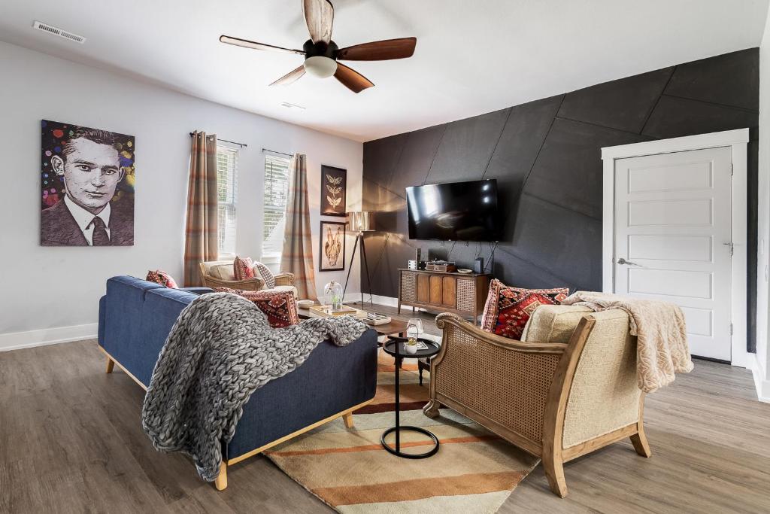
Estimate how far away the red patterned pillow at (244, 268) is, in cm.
451.2
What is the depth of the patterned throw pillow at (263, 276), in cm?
462.5
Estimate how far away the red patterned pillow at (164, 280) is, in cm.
272.1
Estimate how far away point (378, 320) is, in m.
2.971
